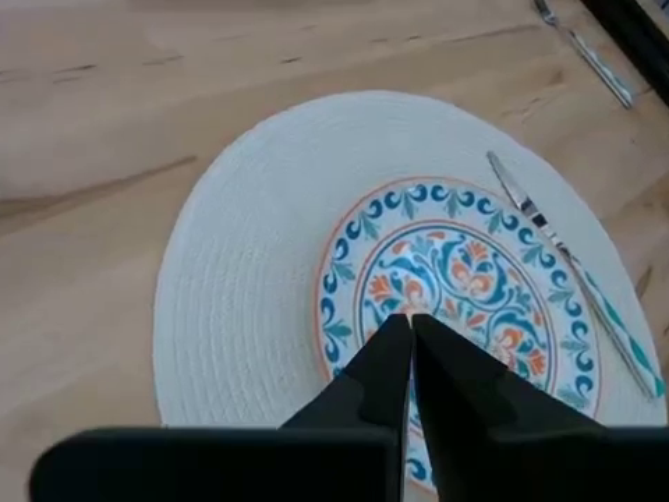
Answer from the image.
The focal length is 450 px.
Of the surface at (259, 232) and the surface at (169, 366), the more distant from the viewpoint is the surface at (259, 232).
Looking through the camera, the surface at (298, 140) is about 0.310 m away.
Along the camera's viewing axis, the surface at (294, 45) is 0.348 m out.
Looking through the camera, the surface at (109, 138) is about 0.268 m away.
